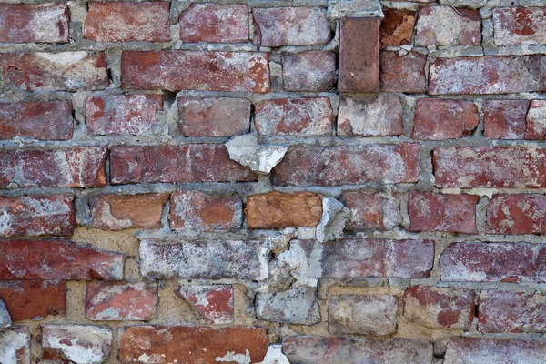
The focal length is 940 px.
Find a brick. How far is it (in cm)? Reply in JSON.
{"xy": [196, 71], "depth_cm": 152.9}
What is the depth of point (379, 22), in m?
1.500
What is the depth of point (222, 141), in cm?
153.0
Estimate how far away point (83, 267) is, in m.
1.536
